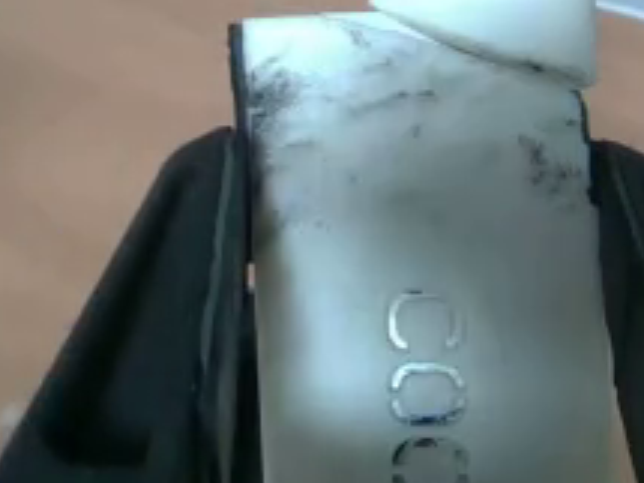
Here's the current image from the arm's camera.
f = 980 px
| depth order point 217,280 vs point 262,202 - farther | point 262,202 |
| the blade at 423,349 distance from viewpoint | 12.3 cm |
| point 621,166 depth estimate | 12.0 cm |
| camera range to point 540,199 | 12.5 cm |
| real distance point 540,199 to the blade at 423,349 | 2.4 cm |
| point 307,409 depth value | 12.3 cm |
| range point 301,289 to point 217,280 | 2.1 cm |
